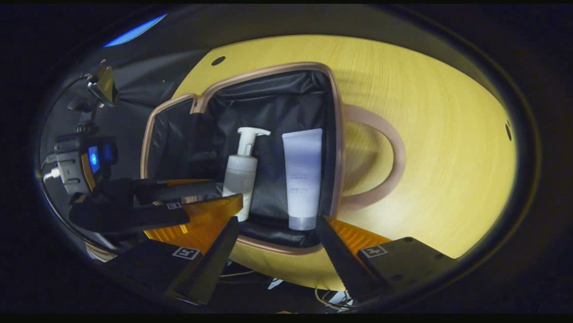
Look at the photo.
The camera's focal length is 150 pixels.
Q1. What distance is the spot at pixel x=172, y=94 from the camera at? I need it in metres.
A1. 0.431

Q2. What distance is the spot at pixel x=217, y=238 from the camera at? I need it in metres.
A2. 0.093

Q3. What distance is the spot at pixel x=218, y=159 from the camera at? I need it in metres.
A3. 0.263

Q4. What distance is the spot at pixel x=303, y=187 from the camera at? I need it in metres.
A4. 0.199

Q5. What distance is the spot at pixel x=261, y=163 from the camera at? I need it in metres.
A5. 0.247

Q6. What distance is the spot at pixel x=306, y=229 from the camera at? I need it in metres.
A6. 0.196

